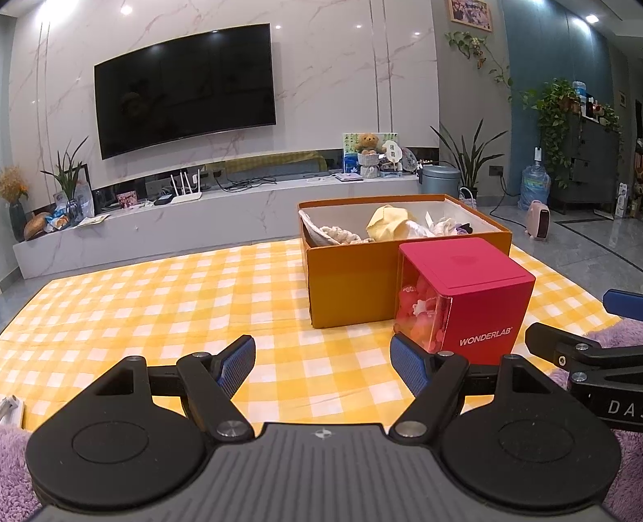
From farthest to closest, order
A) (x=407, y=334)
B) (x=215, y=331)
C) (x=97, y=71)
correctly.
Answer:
(x=97, y=71) → (x=215, y=331) → (x=407, y=334)

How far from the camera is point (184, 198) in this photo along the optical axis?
171.2cm

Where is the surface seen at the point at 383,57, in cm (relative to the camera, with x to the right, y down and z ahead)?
(41.6, -138.9, 170.3)

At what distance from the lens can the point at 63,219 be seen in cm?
155.1

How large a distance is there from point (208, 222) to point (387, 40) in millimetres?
1709

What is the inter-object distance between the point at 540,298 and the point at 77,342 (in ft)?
2.485

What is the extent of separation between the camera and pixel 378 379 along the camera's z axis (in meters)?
0.305

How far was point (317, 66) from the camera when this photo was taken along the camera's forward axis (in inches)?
66.02

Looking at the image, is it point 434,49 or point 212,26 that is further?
point 434,49

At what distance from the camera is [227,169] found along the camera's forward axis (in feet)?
6.168

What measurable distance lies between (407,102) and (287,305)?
1.952 meters

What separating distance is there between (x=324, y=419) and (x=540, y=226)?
1.919m

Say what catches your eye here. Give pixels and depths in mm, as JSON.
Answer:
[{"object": "crumpled yellow cloth", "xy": [388, 222], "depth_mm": 435}]

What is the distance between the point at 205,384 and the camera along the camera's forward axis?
7.6 cm

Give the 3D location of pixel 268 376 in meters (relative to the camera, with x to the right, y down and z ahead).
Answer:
(-0.059, 0.128, 0.317)

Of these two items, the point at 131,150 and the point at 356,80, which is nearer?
the point at 131,150

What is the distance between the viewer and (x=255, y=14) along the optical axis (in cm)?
144.6

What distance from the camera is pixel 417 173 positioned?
1789mm
